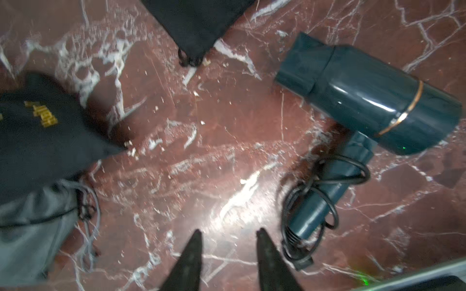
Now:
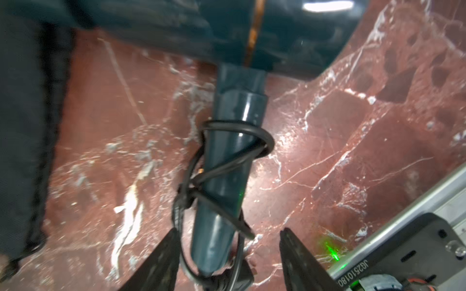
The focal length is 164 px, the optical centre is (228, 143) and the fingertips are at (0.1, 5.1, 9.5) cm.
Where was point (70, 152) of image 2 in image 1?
[234, 140]
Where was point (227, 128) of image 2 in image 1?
[349, 161]
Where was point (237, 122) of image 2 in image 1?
[355, 161]
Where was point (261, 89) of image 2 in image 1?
[372, 150]
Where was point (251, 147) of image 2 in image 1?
[356, 176]
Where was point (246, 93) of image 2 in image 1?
[365, 149]
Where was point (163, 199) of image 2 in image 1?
[272, 187]
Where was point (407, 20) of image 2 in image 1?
[464, 141]
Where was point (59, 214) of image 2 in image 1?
[208, 170]
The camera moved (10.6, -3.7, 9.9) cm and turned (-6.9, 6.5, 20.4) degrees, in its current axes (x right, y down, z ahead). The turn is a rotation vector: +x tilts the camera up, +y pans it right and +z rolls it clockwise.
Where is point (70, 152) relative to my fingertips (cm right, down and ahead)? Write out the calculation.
In image 1: (234, 140)
Lens distortion: small
With the camera's turn undone = (234, 140) rotated by (6.9, -6.5, -20.4) degrees = (211, 122)
Disparity in x = 211 - 70 = 141 px
Pixels from centre = 211 - 228 = -17 px
Depth = (focal length · move right - pixels from centre · move ahead) / disparity = (164 · 10.6 - (-17) · 9.9) / 141 = (1738.4 - (-168.3)) / 141 = 1906.7 / 141 = 13.5 cm
Right of the camera = (x - centre x) · depth / focal length = (70 - 228) · 13.5 / 164 = -13.0 cm
Down from the camera = (y - centre y) · depth / focal length = (152 - 143) · 13.5 / 164 = 0.7 cm
Offset = (right, down, depth) - fingertips = (-13.0, 0.7, 13.5) - (0.1, 5.1, 9.5) = (-13.1, -4.4, 4.0) cm
Between the fingers? no
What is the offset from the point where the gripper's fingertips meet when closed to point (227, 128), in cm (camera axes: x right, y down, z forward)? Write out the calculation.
In image 1: (349, 161)
Lens distortion: small
With the camera's turn undone = (349, 161) rotated by (6.9, -6.5, -20.4) degrees = (319, 104)
Disparity in x = 319 - 227 = 92 px
Pixels from centre = 319 - 228 = 91 px
Depth = (focal length · move right - pixels from centre · move ahead) / disparity = (164 · 10.6 - 91 · 9.9) / 92 = (1738.4 - 900.9) / 92 = 837.5 / 92 = 9.1 cm
Right of the camera = (x - centre x) · depth / focal length = (227 - 228) · 9.1 / 164 = -0.1 cm
Down from the camera = (y - centre y) · depth / focal length = (128 - 143) · 9.1 / 164 = -0.8 cm
Offset = (right, down, depth) - fingertips = (-0.1, -0.8, 9.1) - (0.1, 5.1, 9.5) = (-0.2, -5.9, -0.4) cm
Between the fingers? no
